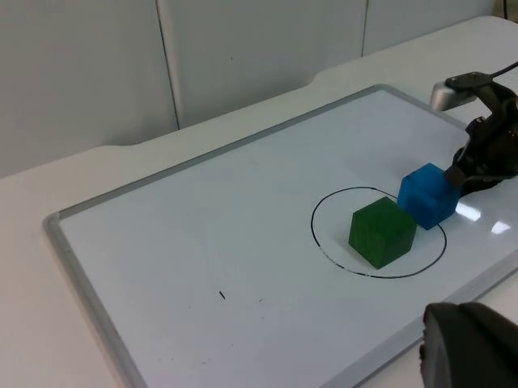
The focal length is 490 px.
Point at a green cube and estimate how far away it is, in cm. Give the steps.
Pixel: (382, 234)
Opposite edges: (358, 210), (405, 253)
Apparent size = √((405 - 358)² + (253 - 210)²) = 64 px
True size ≈ 7.1 cm
Depth = focal length × true size / apparent size = 490 × 7.1 / 64 = 54.4 cm
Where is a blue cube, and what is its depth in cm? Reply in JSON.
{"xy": [426, 197], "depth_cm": 54.0}
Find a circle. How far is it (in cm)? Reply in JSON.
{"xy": [329, 225], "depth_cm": 58.1}
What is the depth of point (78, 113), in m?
0.696
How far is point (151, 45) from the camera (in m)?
0.699
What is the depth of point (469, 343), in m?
0.095
